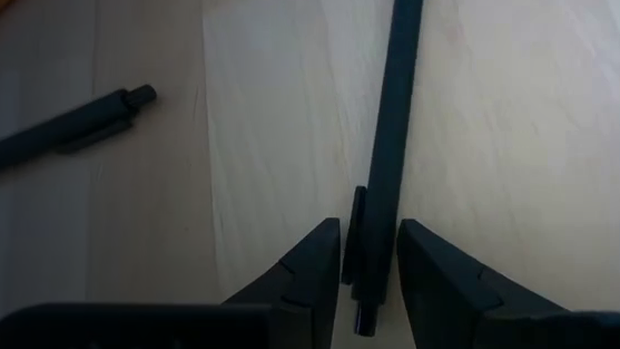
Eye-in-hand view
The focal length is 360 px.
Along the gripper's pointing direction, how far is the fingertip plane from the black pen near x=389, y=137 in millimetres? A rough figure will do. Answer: Approx. 12 millimeters.
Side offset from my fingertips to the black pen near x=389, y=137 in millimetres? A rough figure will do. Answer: Right: 6 millimeters.
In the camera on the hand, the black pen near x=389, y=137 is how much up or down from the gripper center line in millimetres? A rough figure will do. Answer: Up: 28 millimeters.
